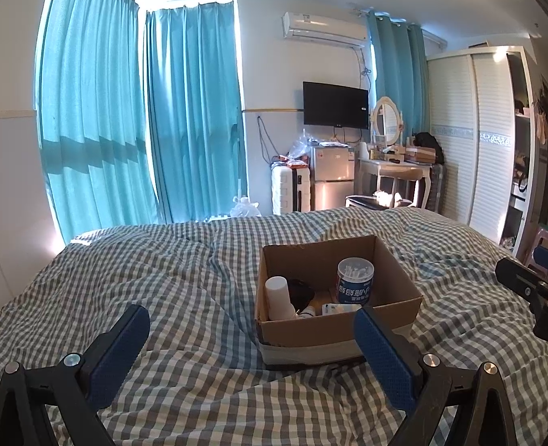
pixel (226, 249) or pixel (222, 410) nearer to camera Pixel (222, 410).
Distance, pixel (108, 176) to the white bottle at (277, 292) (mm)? Approximately 1417 mm.
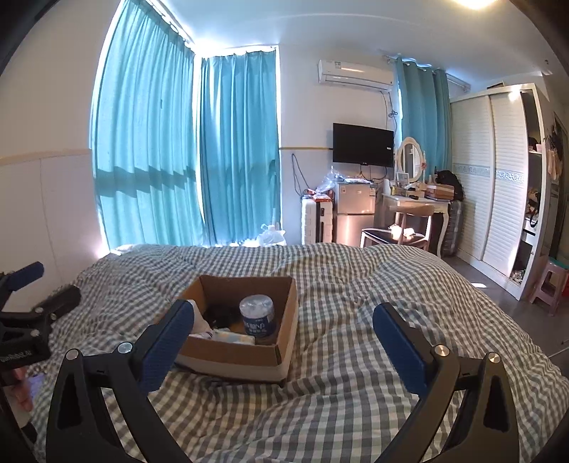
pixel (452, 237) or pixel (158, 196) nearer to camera Pixel (158, 196).
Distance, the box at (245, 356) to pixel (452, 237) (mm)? Approximately 2758 mm.
